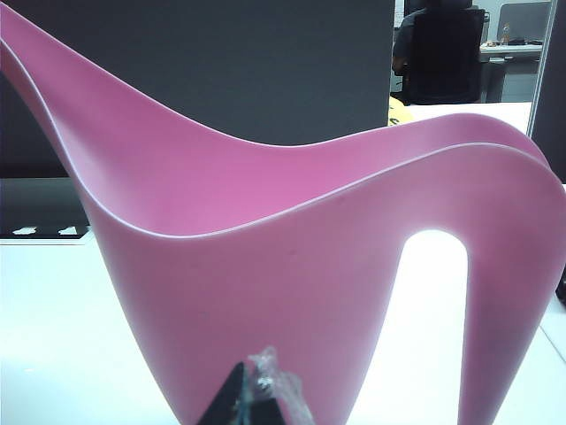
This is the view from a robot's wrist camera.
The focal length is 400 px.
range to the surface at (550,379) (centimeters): 30.3
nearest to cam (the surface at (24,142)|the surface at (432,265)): surface at (432,265)
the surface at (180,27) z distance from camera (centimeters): 49.0
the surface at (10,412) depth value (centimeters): 29.5
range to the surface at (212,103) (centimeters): 52.6
